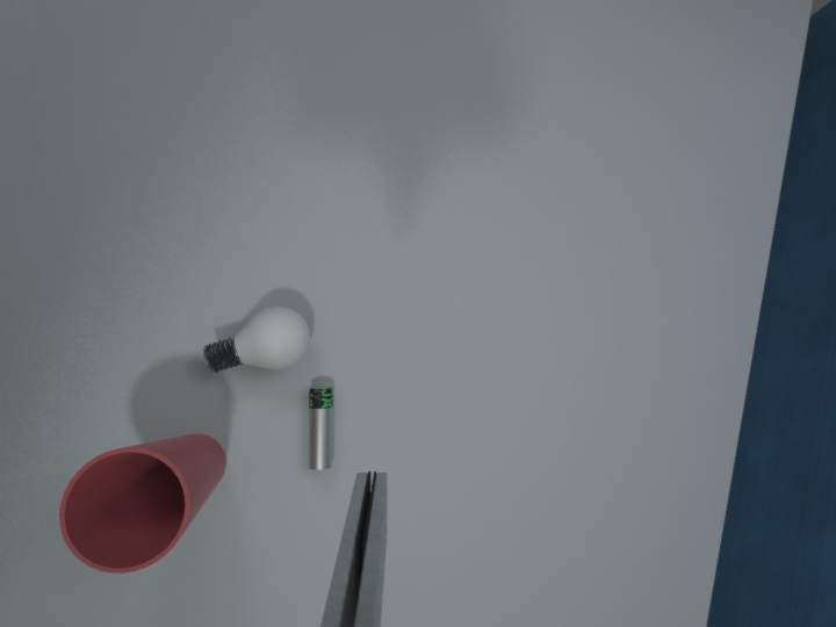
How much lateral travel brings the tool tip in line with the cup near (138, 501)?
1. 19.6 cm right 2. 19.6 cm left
2
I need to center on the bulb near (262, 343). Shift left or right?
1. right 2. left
2
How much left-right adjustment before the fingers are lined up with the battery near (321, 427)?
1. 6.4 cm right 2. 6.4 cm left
2
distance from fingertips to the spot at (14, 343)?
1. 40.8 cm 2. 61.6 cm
1
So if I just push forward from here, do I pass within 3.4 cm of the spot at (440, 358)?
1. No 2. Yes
1
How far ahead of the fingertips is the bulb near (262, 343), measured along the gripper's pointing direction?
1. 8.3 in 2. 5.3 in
1
